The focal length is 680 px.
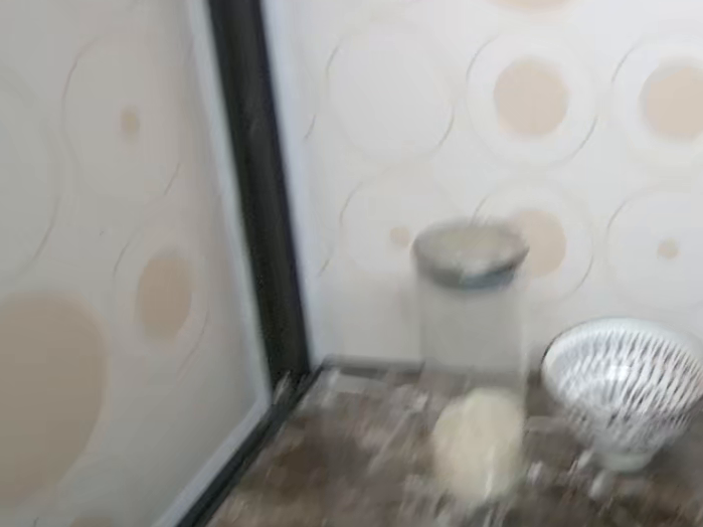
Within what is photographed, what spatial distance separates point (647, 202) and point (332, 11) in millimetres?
277

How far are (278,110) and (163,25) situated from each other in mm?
104

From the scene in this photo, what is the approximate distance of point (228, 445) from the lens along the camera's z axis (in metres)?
0.60

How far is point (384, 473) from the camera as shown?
0.47 metres

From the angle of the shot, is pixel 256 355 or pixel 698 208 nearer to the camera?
pixel 698 208

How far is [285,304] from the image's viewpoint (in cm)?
61.2

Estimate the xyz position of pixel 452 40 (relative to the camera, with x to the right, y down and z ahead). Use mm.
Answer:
(76, -157, 501)

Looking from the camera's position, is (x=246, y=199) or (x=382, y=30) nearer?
(x=382, y=30)

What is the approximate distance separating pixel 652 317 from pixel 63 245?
40.8 cm

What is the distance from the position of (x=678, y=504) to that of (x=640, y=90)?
0.27 meters

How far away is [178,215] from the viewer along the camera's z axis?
0.53 m

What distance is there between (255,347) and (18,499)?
227 millimetres

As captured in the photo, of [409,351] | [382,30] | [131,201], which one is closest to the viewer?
[131,201]

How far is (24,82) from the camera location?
1.343ft

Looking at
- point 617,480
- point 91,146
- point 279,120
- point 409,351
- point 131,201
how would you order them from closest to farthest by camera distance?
point 617,480
point 91,146
point 131,201
point 279,120
point 409,351

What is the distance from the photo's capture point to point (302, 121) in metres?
0.57

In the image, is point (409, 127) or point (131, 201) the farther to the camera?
point (409, 127)

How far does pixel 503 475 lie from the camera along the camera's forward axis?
16.67 inches

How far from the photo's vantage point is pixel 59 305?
0.44m

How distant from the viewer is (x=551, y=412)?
0.49 meters

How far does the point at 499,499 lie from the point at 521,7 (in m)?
0.32

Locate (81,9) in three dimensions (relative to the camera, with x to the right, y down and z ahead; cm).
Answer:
(-14.4, -13.7, 43.9)

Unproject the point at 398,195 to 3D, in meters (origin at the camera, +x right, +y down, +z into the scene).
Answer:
(0.042, -0.052, 0.565)
